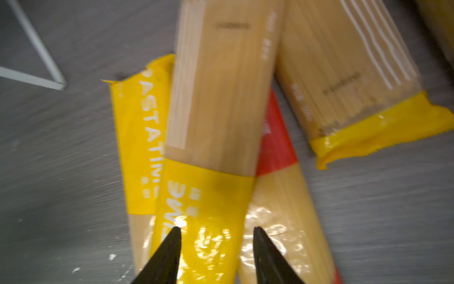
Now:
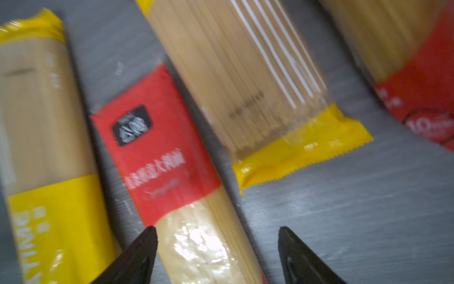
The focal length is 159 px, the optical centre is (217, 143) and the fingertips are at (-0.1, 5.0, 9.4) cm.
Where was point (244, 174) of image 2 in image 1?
[329, 148]
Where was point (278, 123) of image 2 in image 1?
[372, 102]
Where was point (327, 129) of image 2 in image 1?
[419, 111]
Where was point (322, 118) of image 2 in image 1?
[416, 100]
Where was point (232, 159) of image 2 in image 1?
[313, 136]
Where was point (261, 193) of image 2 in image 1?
[332, 174]
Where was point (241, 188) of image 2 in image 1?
[322, 162]
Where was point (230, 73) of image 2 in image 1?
[327, 54]
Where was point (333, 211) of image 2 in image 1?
[407, 197]
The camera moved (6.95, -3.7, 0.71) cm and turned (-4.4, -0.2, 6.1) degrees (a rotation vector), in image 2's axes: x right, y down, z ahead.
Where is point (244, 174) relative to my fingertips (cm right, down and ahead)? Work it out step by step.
In image 1: (329, 148)
Lens distortion: small
Corrected for the turn = (329, 148) rotated by (4.4, 0.2, -6.1) degrees = (329, 124)
Disparity in x = 329 - 244 = 85 px
Pixels from centre = 329 - 217 = 112 px
Depth = (focal length × move right - pixels from centre × move ahead) / disparity = (159 × 6.95 - 112 × 0.71) / 85 = (1105.05 - 79.52) / 85 = 1025.53 / 85 = 12.1 cm
Right of the camera ≈ 2.1 cm
Down from the camera ≈ 2.2 cm
From the fingertips = (right, down, depth) - fingertips = (2.1, 2.2, 12.1) - (-0.1, 5.0, 9.4) = (2.2, -2.8, 2.7) cm
Between the fingers? no
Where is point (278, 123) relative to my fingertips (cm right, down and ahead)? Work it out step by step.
In image 1: (372, 102)
Lens distortion: small
Corrected for the turn = (372, 102) rotated by (4.4, 0.2, -6.1) degrees = (371, 72)
Disparity in x = 371 - 278 = 93 px
Pixels from centre = 371 - 217 = 154 px
Depth = (focal length × move right - pixels from centre × move ahead) / disparity = (159 × 6.95 - 154 × 0.71) / 93 = (1105.05 - 109.34) / 93 = 995.71 / 93 = 10.7 cm
Right of the camera = (x - centre x) × depth / focal length = (278 - 217) × 10.7 / 159 = 4.1 cm
Down from the camera = (y - centre y) × depth / focal length = (123 - 143) × 10.7 / 159 = -1.3 cm
From the fingertips = (right, down, depth) - fingertips = (4.1, -1.3, 10.7) - (-0.1, 5.0, 9.4) = (4.2, -6.3, 1.3) cm
Between the fingers? no
